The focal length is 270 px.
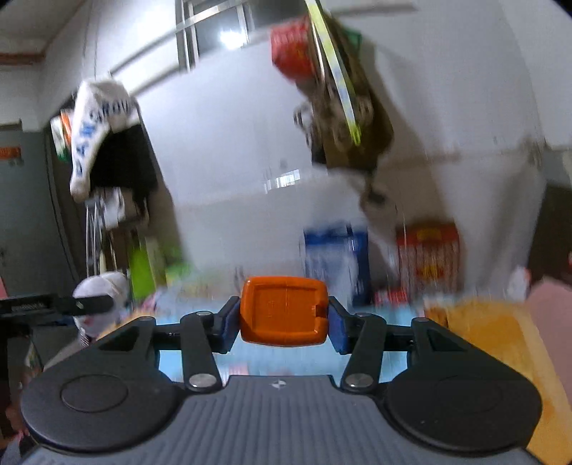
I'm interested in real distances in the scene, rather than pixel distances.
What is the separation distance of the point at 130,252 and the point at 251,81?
3.307 feet

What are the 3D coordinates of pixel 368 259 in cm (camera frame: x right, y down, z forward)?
(32.0, 7.2, 97.3)

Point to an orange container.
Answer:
(284, 311)

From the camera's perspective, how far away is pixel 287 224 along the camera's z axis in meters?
1.141

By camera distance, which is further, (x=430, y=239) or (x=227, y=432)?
(x=430, y=239)

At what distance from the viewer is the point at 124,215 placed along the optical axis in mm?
1257

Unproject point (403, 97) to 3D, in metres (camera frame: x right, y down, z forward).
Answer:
(0.465, -0.551, 0.849)

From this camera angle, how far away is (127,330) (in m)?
0.078

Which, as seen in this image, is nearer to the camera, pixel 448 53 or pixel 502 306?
pixel 502 306

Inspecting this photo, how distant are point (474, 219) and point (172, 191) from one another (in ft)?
4.653

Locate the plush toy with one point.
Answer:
[104,286]

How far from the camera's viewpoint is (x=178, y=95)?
1.122m

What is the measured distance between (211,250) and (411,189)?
0.959 m

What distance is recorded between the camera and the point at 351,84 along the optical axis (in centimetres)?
65.9

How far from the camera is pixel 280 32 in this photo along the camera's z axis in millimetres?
762

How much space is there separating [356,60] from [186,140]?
85.3 centimetres

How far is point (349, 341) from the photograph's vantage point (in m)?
0.095

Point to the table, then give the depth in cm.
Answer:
(257, 356), 33.9 cm

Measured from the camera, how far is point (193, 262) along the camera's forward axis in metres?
1.349
